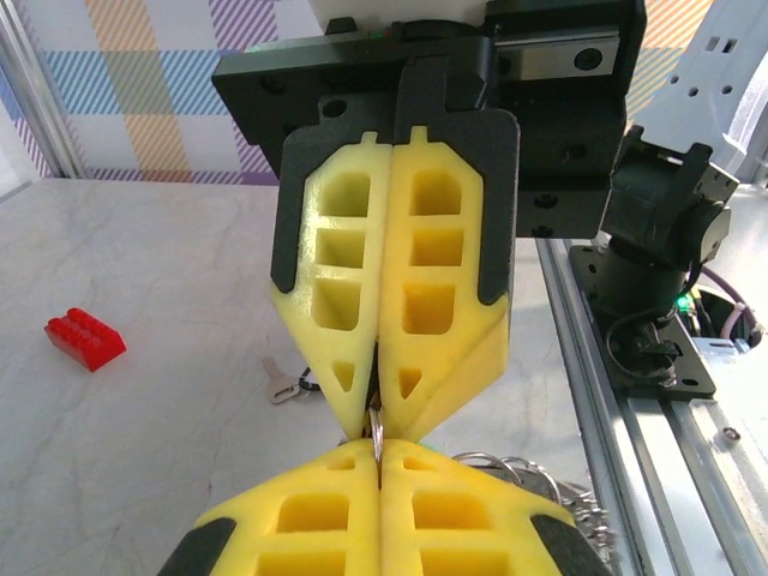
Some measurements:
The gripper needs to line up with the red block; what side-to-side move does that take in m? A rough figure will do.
Just about 0.24 meters left.

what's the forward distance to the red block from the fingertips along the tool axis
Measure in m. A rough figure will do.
The red block: 0.26 meters.

